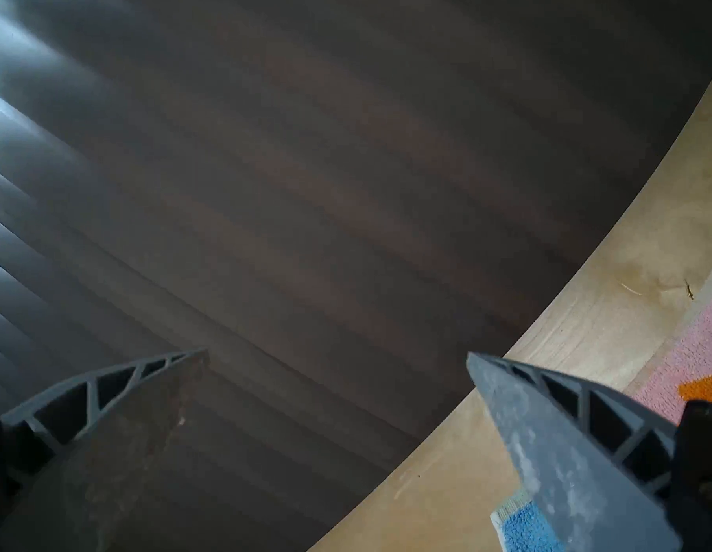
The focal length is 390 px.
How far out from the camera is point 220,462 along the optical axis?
4.415ft

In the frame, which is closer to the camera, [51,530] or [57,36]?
[51,530]

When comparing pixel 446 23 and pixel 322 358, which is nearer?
pixel 446 23

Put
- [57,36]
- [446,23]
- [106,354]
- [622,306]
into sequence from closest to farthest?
1. [622,306]
2. [446,23]
3. [57,36]
4. [106,354]

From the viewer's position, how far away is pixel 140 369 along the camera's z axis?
0.082m

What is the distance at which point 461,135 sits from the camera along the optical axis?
829 millimetres

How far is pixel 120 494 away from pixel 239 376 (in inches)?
47.30

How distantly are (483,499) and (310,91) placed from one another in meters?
0.827

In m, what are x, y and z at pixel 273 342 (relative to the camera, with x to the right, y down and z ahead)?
(-0.244, 0.200, 1.132)

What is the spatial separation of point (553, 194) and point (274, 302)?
765mm

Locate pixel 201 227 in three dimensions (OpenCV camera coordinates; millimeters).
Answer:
(-426, -131, 1021)

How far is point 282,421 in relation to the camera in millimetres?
1236

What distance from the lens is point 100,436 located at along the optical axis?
0.211ft

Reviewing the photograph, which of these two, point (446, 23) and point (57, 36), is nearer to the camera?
point (446, 23)

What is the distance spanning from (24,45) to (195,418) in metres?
1.330

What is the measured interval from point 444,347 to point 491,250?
299 mm

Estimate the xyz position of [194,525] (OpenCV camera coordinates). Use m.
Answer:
(-0.677, 1.073, 1.521)

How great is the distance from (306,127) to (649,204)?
72.2 cm

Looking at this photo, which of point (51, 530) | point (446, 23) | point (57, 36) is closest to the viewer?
point (51, 530)

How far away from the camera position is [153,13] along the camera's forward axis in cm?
81.9

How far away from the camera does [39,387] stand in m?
1.392

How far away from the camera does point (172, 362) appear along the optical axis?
0.302 feet

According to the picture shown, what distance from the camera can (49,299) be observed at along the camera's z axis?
1208 mm
